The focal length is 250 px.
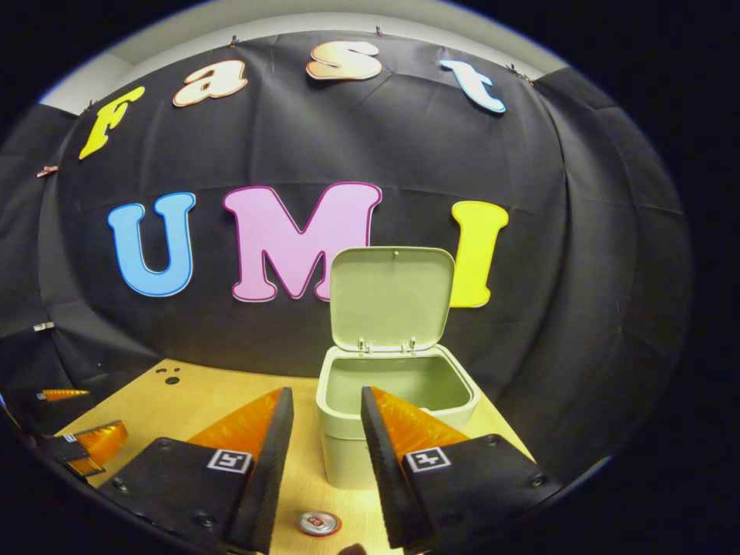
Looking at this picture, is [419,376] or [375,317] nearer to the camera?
[375,317]

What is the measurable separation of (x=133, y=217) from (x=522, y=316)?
3.735 ft

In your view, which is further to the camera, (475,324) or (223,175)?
(475,324)

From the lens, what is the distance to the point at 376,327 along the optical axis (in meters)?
0.391

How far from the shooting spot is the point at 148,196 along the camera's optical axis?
410mm

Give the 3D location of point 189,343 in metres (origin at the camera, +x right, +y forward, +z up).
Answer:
(-0.544, 0.585, -0.231)

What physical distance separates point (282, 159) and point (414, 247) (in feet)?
1.157

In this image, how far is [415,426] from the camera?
0.095m

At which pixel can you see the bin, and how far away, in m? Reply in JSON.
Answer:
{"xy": [351, 459], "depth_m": 0.225}

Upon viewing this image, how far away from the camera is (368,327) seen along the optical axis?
0.390 meters

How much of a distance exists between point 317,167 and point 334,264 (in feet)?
0.882

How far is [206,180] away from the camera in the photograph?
17.01 inches

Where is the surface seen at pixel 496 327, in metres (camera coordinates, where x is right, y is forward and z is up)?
(0.375, 0.643, -0.158)

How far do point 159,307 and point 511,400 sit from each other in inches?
47.00

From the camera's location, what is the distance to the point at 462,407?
0.761 feet

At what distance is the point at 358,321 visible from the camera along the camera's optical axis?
1.266 feet

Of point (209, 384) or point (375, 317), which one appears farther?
point (209, 384)

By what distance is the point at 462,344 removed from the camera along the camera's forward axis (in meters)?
0.652
